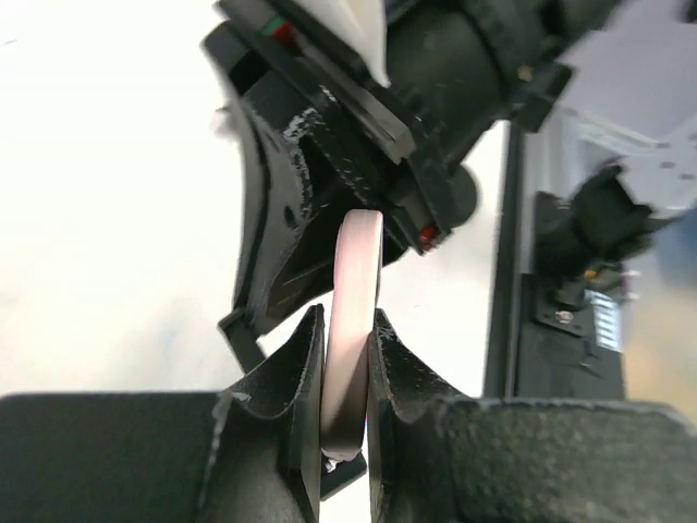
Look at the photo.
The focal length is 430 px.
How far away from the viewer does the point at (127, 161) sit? 43.7 cm.
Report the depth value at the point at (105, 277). 38.0 cm.
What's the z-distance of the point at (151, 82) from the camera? 49.1 cm.
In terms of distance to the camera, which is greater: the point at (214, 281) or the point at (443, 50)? The point at (214, 281).
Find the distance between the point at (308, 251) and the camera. 16.5 cm.
